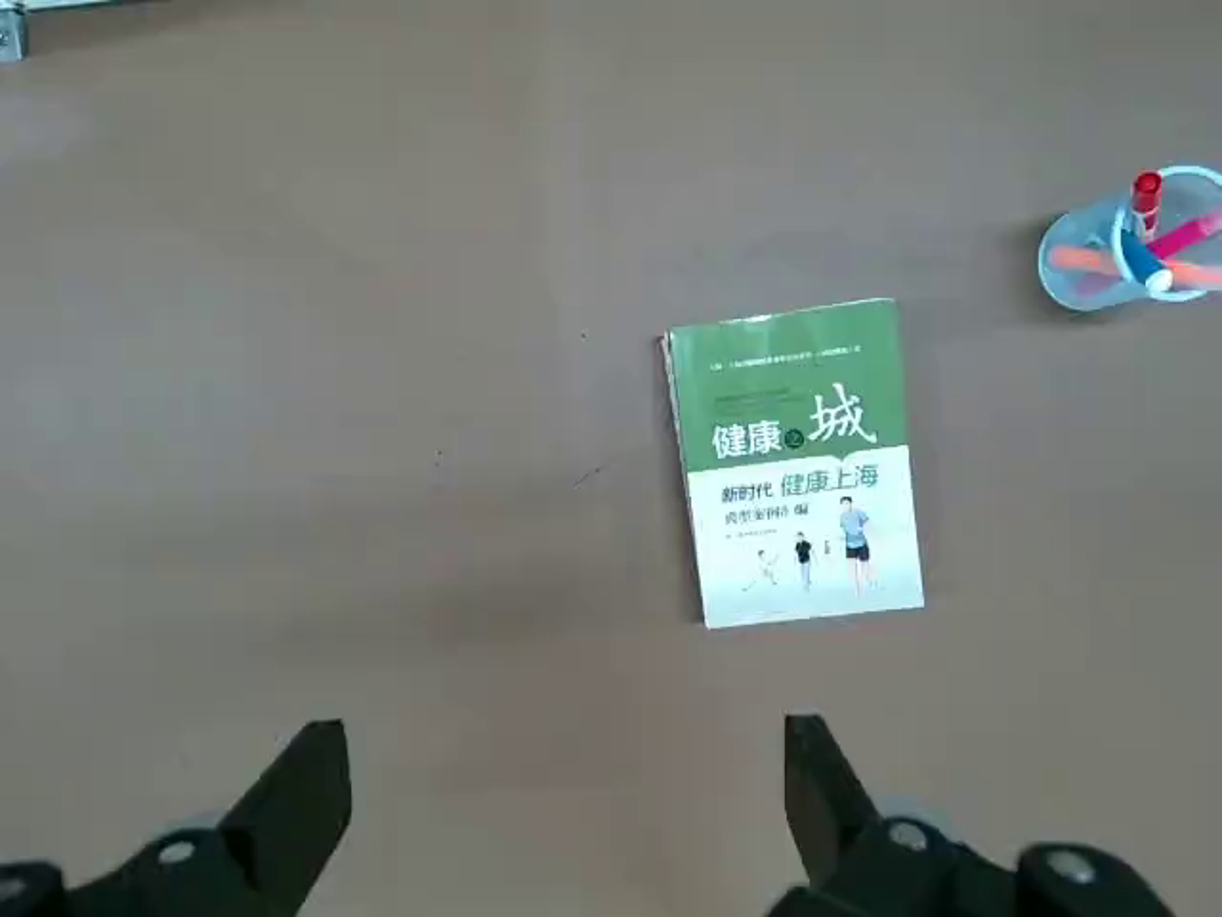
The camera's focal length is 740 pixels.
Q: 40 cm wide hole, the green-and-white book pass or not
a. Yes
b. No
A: a
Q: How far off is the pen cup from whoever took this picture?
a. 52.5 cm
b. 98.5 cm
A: a
